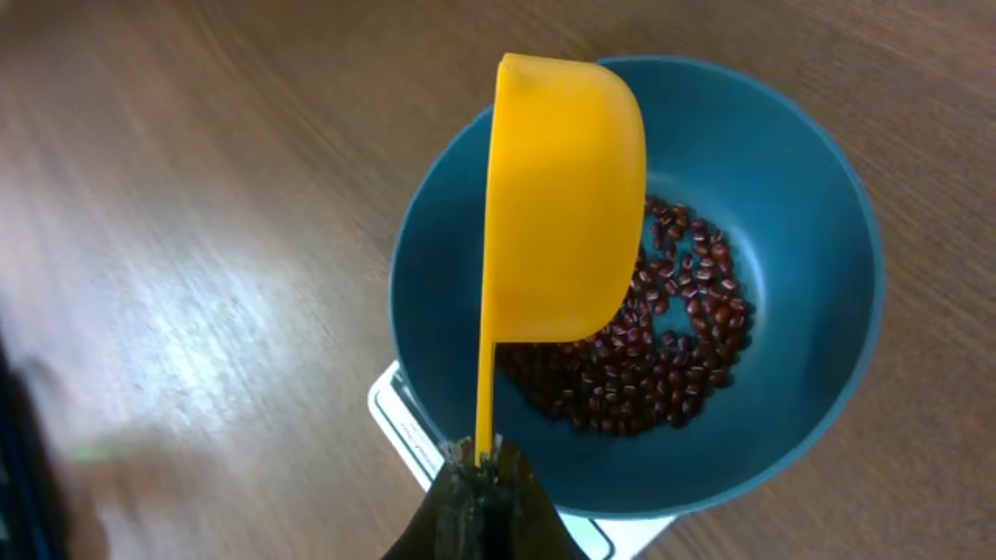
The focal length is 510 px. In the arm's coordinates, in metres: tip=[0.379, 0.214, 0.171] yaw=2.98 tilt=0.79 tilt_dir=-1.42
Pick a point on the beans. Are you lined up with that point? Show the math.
Beans: pixel (669, 350)
Going straight down, the gripper lands at: (583, 452)
Error right in the picture ~ 0.038 m
Error up in the picture ~ 0.043 m
Picture right, in the arm's axes = (cos(yaw), sin(yaw)) = (cos(2.98), sin(2.98)) = (-0.987, 0.161)
Picture up, in the arm's axes = (-sin(yaw), cos(yaw)) = (-0.161, -0.987)
Move = error right * picture right + error up * picture up = 0.038 * (-0.987, 0.161) + 0.043 * (-0.161, -0.987) = (-0.044, -0.036) m
Goal = tip + move = (0.379, 0.214) + (-0.044, -0.036) = (0.335, 0.178) m
Distance to move = sqrt((-0.044)**2 + (-0.036)**2) = 0.057 m
Lined up (within 0.02 m)? 0.057 >= 0.02, so no
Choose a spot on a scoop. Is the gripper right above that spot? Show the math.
Scoop: pixel (564, 185)
Going straight down, the gripper lands at: (583, 452)
Error right in the picture ~ 0.017 m, ignoring height (the point only appears left of the landing spot because of the viewpoint)
Error up in the picture ~ 0.052 m
Picture right, in the arm's axes = (cos(yaw), sin(yaw)) = (cos(2.98), sin(2.98)) = (-0.987, 0.161)
Picture up, in the arm's axes = (-sin(yaw), cos(yaw)) = (-0.161, -0.987)
Move = error right * picture right + error up * picture up = 0.017 * (-0.987, 0.161) + 0.052 * (-0.161, -0.987) = (-0.025, -0.049) m
Goal = tip + move = (0.379, 0.214) + (-0.025, -0.049) = (0.354, 0.165) m
Distance to move = sqrt((-0.025)**2 + (-0.049)**2) = 0.055 m
Lined up (within 0.02 m)? 0.055 >= 0.02, so no
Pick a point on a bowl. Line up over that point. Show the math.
Bowl: pixel (794, 171)
Going straight down, the gripper lands at: (583, 452)
Error right in the picture ~ 0.085 m
Error up in the picture ~ 0.097 m
Picture right, in the arm's axes = (cos(yaw), sin(yaw)) = (cos(2.98), sin(2.98)) = (-0.987, 0.161)
Picture up, in the arm's axes = (-sin(yaw), cos(yaw)) = (-0.161, -0.987)
Move = error right * picture right + error up * picture up = 0.085 * (-0.987, 0.161) + 0.097 * (-0.161, -0.987) = (-0.100, -0.082) m
Goal = tip + move = (0.379, 0.214) + (-0.100, -0.082) = (0.279, 0.132) m
Distance to move = sqrt((-0.100)**2 + (-0.082)**2) = 0.129 m
Already lined up (within 0.02 m)? 0.129 >= 0.02, so no
